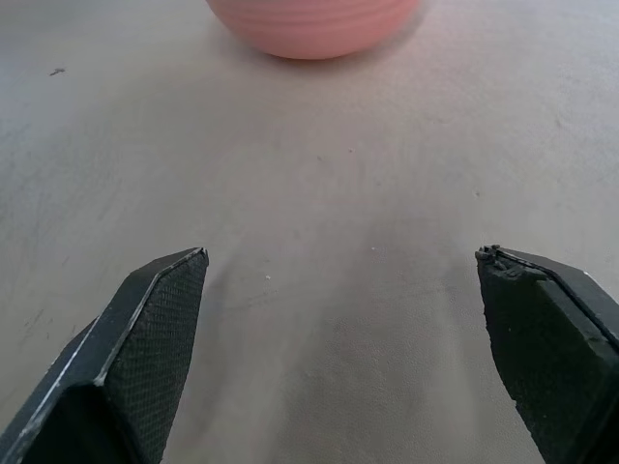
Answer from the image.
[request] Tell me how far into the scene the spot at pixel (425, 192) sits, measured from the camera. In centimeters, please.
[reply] around 13.0cm
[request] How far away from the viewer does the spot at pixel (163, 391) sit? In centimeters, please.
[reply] around 7.1cm
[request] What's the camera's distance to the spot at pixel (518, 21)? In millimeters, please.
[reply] around 170mm
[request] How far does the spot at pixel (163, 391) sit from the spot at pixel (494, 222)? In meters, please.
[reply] around 0.106m
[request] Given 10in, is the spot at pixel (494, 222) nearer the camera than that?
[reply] yep
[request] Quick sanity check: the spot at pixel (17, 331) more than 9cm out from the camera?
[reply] yep
